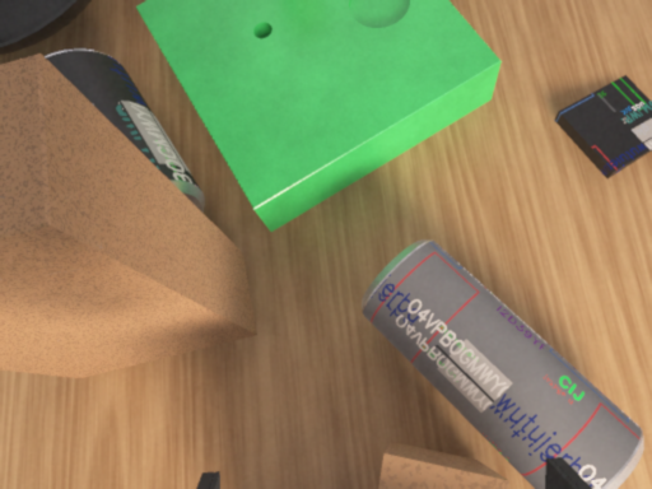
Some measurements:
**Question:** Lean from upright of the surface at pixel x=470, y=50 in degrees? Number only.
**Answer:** 90

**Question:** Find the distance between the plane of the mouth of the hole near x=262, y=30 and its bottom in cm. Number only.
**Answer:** 1.0

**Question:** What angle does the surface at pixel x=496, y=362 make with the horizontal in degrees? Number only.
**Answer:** 3

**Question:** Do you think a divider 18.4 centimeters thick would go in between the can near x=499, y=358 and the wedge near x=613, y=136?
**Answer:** No

